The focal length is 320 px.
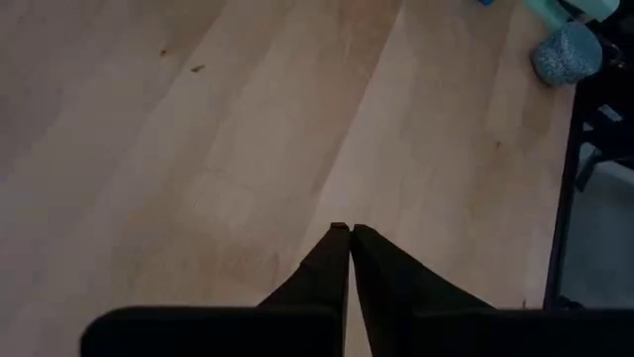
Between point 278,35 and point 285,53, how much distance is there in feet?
0.05

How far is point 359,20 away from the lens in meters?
0.29

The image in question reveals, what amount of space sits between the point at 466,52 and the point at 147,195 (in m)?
0.33

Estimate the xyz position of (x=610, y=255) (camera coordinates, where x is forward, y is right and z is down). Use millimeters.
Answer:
(1517, 1393, 352)

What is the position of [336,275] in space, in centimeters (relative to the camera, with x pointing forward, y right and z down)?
(6.8, 0.4, 2.0)

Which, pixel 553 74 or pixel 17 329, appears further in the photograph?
pixel 553 74

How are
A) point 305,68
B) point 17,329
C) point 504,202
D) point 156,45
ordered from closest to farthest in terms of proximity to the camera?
point 17,329 → point 156,45 → point 305,68 → point 504,202

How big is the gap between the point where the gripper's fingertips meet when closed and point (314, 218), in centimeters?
13.0

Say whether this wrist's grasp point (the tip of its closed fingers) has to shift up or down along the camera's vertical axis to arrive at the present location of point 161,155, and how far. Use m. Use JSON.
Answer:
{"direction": "up", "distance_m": 0.037}

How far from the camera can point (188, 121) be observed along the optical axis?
0.22 m

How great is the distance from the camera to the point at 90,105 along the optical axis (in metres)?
0.20

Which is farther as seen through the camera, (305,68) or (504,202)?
(504,202)

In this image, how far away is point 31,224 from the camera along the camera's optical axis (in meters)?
0.18

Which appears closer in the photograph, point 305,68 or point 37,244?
point 37,244

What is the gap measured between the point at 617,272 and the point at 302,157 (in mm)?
1957

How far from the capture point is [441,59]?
12.43 inches

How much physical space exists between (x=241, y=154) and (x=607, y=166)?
2.10 meters

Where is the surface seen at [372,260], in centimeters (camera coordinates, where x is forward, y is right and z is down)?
(7.8, 1.3, 1.9)

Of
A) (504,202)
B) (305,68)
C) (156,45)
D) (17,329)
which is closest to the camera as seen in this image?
(17,329)

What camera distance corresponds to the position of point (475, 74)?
330 mm

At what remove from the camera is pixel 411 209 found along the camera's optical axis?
0.27 meters

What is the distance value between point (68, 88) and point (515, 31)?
17.15 inches

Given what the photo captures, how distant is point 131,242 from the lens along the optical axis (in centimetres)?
19.5

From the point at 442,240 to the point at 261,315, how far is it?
26.9 centimetres

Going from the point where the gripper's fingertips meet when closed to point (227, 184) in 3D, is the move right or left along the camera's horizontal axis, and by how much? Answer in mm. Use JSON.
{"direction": "left", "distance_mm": 74}

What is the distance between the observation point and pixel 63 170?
0.621 ft

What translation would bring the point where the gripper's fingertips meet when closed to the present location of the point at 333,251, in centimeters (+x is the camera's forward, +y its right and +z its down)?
(-2.8, -0.7, -0.1)
